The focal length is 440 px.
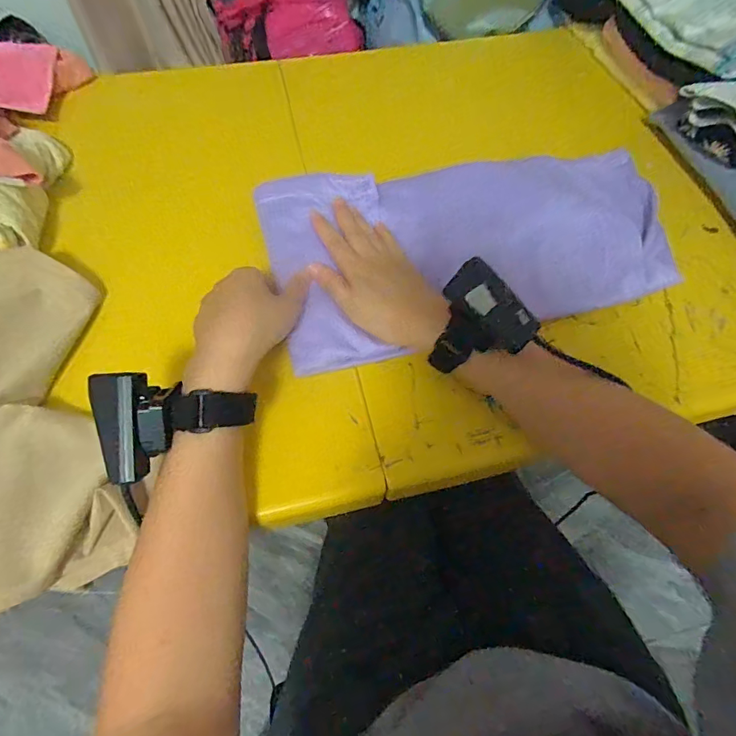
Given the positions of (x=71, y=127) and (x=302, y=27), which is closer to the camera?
(x=71, y=127)

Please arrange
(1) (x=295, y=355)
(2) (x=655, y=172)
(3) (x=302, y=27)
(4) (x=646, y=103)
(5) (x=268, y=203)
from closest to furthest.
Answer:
(1) (x=295, y=355)
(5) (x=268, y=203)
(2) (x=655, y=172)
(4) (x=646, y=103)
(3) (x=302, y=27)

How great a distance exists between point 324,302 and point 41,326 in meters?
0.229

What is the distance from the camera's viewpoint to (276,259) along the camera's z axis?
0.401 metres

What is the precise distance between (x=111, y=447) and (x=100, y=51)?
94.3 cm

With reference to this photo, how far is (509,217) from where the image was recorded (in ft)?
1.430

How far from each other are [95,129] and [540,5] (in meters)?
0.574

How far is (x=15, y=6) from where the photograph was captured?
90.4cm

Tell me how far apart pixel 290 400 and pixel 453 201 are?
0.245 meters

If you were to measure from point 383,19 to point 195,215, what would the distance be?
0.477 meters

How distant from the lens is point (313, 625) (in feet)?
1.519

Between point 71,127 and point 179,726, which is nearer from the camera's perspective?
point 179,726

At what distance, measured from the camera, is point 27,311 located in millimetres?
359

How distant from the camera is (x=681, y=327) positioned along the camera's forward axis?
1.343ft

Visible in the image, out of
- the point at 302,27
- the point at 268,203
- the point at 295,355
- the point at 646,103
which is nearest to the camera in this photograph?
the point at 295,355

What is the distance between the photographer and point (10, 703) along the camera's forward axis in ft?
2.630

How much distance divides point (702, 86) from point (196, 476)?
0.572 meters

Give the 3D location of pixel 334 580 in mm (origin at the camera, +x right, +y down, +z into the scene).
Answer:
(-36, 227, 474)

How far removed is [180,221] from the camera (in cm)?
46.4

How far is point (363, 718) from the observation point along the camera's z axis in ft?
1.279

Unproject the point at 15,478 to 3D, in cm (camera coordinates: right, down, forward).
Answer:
(-23.3, 7.3, 29.3)

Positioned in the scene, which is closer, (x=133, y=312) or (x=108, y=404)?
(x=108, y=404)

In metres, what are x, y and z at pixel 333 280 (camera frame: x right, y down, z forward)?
(-0.030, -0.076, 0.386)
